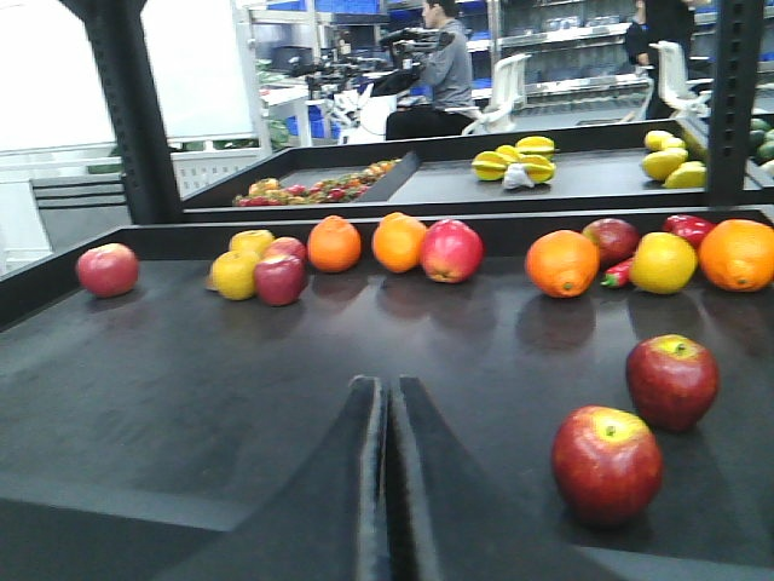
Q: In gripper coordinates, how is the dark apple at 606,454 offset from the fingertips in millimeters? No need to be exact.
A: right 146; down 188; forward 231
